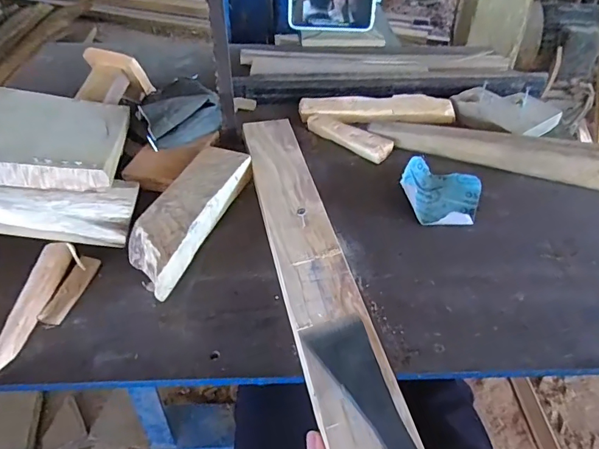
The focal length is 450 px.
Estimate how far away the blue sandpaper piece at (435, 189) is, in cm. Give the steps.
Edge pixels: (399, 182), (481, 183)
Physical size ≈ 9.0 cm
Apparent size = √((481 − 399)² + (183 − 182)²) = 82 px
Distance from the camera = focal length × physical size ÷ apparent size = 450 × 9.0 ÷ 82 = 49.4 cm
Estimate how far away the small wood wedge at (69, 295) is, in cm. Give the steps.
Edge pixels: (94, 258), (46, 325)
Physical size ≈ 7.0 cm
Apparent size = √((94 − 46)² + (325 − 258)²) = 82 px
Distance from the camera = focal length × physical size ÷ apparent size = 450 × 7.0 ÷ 82 = 38.4 cm
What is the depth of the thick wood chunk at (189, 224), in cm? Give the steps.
Edge pixels: (240, 152), (146, 287)
Physical size ≈ 16.0 cm
Apparent size = √((240 − 146)² + (287 − 152)²) = 165 px
Distance from the camera = focal length × physical size ÷ apparent size = 450 × 16.0 ÷ 165 = 43.6 cm
